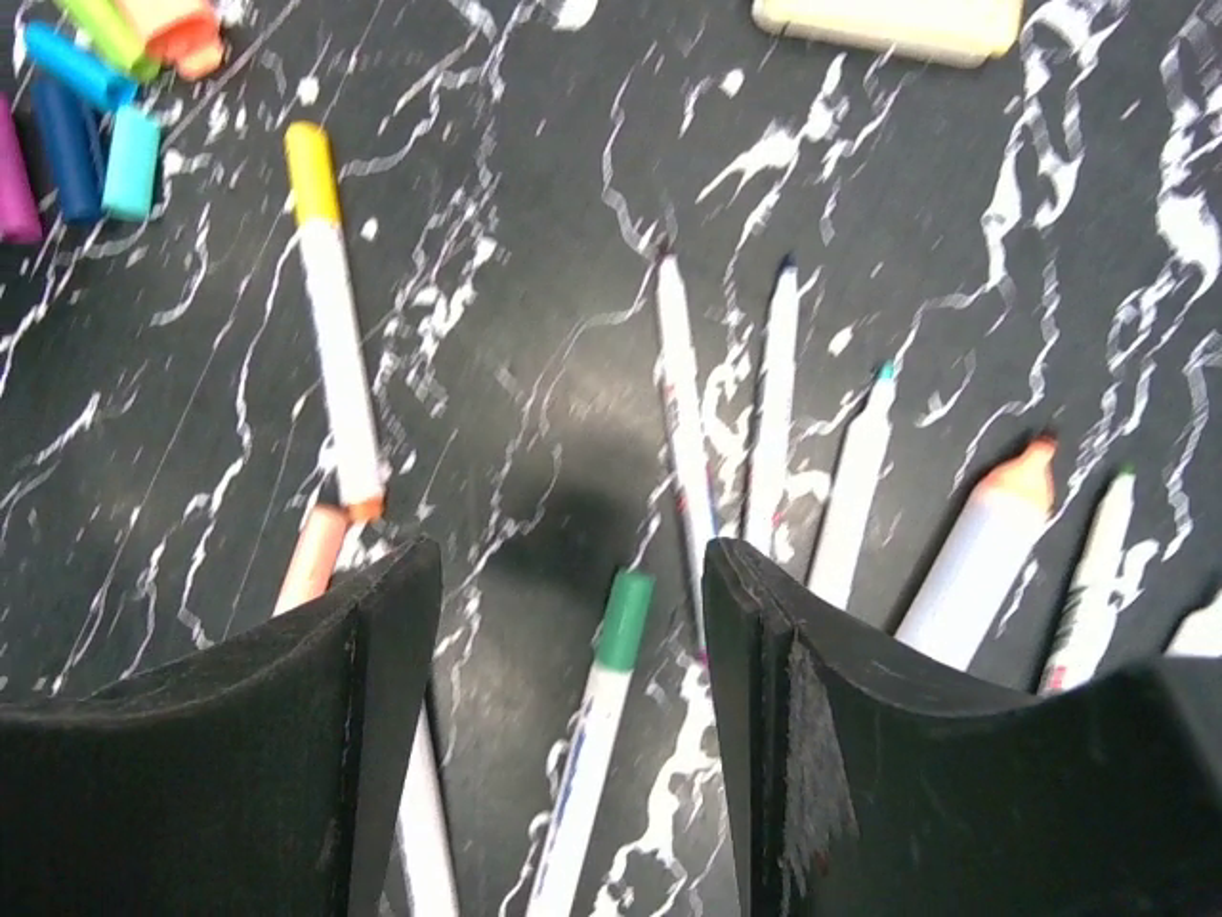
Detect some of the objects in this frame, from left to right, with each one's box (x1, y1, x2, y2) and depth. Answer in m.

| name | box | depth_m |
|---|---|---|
| blue marker cap | [23, 23, 137, 111] | 0.226 |
| blue marker cap | [32, 78, 103, 224] | 0.228 |
| blue marker cap | [101, 105, 160, 222] | 0.228 |
| white marker yellow cap | [284, 122, 340, 225] | 0.230 |
| orange marker cap | [348, 497, 384, 523] | 0.232 |
| teal marker cap | [596, 569, 655, 672] | 0.231 |
| white glue bottle | [895, 437, 1056, 671] | 0.230 |
| orange marker cap | [976, 436, 1056, 516] | 0.232 |

